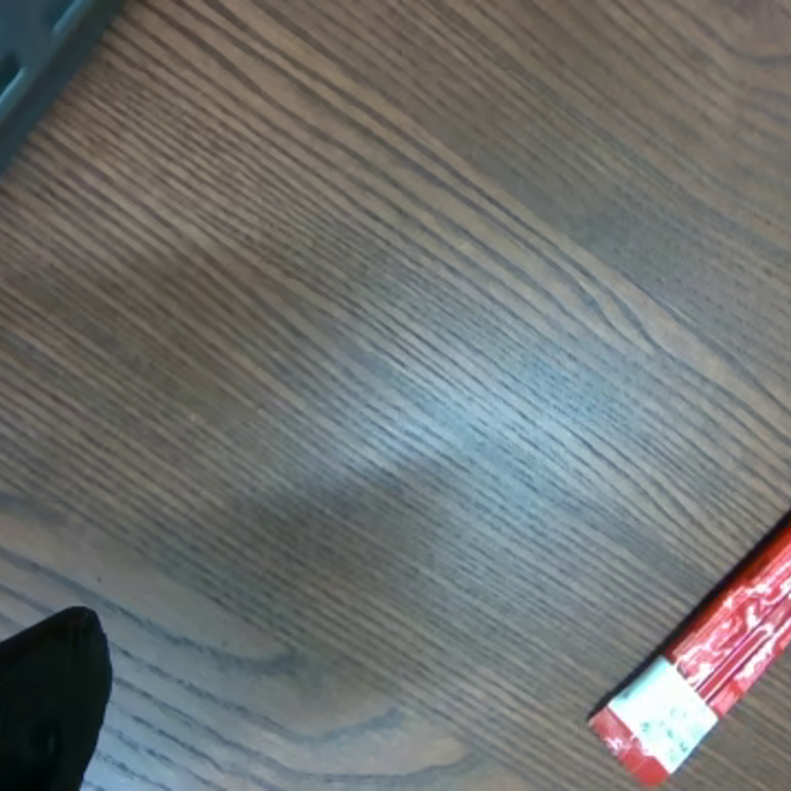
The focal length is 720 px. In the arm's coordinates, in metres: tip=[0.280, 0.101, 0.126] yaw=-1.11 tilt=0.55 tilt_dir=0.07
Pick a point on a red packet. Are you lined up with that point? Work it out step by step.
Red packet: pixel (660, 715)
Spot straight below the gripper: (374, 523)
Offset right in the picture: about 0.096 m
Offset up in the picture: about -0.065 m
Picture right, in the arm's axes = (cos(yaw), sin(yaw)) = (cos(-1.11), sin(-1.11)) = (0.445, -0.896)
Picture up, in the arm's axes = (-sin(yaw), cos(yaw)) = (0.896, 0.445)
Move = offset right * picture right + offset up * picture up = 0.096 * (0.445, -0.896) + (-0.065) * (0.896, 0.445) = (-0.016, -0.115) m
New position = tip + move = (0.280, 0.101) + (-0.016, -0.115) = (0.264, -0.014) m
Length of the move = sqrt((-0.016)^2 + (-0.115)^2) = 0.116 m
Lined up (within 0.02 m)? 0.116 >= 0.02, so no
